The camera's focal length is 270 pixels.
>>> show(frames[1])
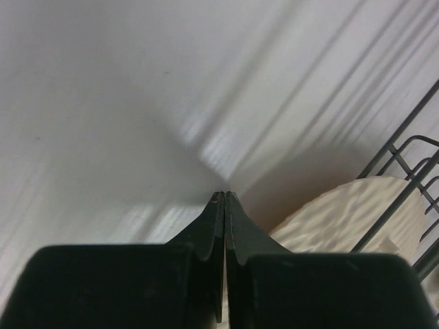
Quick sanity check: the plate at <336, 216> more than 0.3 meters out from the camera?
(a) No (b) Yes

a

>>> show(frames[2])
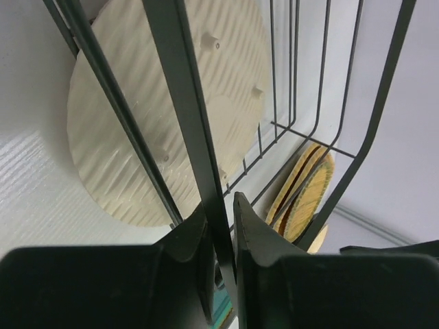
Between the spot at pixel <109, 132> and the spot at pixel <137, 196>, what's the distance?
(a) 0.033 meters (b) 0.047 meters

b

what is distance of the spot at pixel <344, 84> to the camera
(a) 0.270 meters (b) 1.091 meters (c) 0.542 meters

c

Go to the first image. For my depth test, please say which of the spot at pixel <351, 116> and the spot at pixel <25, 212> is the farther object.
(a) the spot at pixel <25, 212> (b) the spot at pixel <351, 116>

b

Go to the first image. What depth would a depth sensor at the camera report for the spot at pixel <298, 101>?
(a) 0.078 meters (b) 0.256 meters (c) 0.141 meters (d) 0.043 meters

c

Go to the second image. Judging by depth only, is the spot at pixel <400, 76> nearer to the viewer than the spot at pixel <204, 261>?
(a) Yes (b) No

b

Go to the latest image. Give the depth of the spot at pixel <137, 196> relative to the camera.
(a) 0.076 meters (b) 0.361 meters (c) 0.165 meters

c

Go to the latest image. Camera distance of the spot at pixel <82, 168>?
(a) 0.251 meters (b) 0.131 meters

b

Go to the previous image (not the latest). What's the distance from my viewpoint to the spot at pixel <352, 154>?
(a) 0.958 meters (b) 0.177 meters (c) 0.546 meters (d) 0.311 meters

b

